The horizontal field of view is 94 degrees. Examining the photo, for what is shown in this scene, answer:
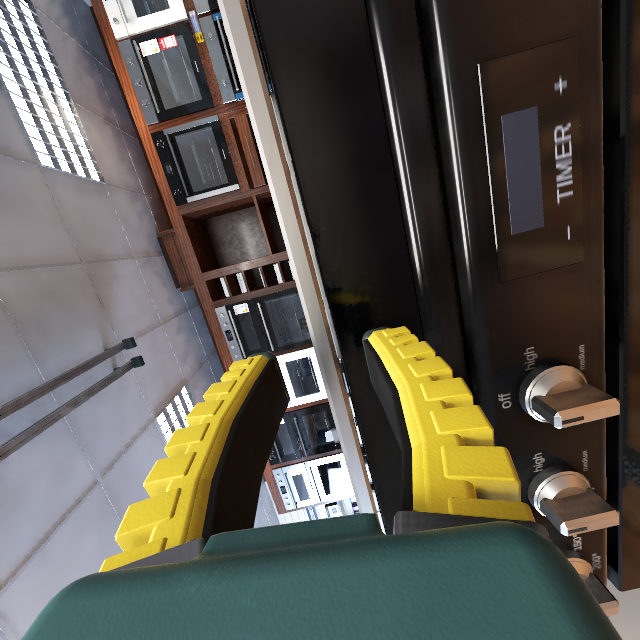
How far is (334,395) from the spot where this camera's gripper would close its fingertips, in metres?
0.021

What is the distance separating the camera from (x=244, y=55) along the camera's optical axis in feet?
0.379

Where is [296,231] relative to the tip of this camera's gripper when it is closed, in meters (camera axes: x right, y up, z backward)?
(-0.012, 0.064, 0.006)

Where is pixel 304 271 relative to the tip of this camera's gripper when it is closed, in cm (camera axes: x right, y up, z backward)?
(-0.9, 4.7, 0.1)

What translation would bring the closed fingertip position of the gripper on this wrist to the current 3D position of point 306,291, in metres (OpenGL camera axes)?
(-0.008, 0.038, -0.001)

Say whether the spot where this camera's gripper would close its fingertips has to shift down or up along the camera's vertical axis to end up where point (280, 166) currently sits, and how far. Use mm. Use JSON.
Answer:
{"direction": "up", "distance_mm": 89}

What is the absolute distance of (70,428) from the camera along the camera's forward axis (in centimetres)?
157.3

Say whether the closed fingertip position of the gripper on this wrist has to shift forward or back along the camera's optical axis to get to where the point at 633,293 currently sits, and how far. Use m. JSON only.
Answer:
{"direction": "forward", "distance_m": 0.019}

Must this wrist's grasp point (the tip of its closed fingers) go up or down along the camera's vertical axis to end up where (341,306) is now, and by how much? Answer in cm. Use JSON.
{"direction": "up", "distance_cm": 3.2}

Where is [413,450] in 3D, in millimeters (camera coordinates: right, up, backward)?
(22, -31, -70)

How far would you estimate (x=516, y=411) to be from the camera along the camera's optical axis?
16.8 cm

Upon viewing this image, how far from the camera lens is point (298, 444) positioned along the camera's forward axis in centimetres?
335.6

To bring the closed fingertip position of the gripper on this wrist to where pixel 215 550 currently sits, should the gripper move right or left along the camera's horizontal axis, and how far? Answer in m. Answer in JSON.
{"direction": "left", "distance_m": 0.020}

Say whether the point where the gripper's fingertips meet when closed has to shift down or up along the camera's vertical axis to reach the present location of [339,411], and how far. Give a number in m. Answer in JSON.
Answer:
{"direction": "down", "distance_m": 0.023}

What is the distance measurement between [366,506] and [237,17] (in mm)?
236

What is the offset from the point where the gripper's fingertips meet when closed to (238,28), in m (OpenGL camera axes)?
(-0.033, 0.135, 0.025)

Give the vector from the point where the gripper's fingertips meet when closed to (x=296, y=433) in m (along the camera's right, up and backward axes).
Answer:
(-0.262, -1.230, -3.161)

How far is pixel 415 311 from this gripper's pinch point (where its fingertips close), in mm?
62
